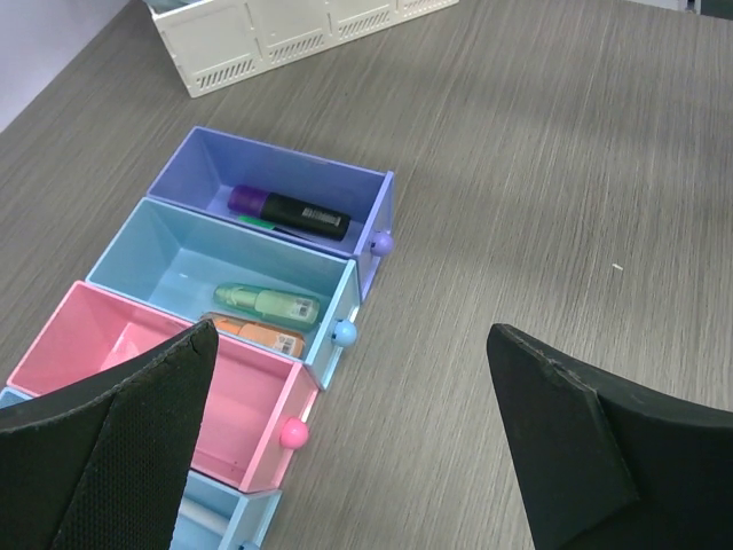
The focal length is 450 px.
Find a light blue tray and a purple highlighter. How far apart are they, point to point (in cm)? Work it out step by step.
Light blue tray: pixel (149, 246), depth ≈ 34.6 cm
Purple highlighter: pixel (286, 211), depth ≈ 38.0 cm
Offset across the image ≈ 10.6 cm
Depth offset = 38.0 - 34.6 = 3.4 cm
Distance = sqrt(offset across the image^2 + depth offset^2) = sqrt(10.6^2 + 3.4^2) = 11.1 cm
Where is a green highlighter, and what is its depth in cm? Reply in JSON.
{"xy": [266, 303], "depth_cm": 34.3}
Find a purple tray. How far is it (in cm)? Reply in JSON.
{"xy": [206, 155], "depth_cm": 37.5}
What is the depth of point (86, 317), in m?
0.310
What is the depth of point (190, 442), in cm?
12.5
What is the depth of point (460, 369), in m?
0.333
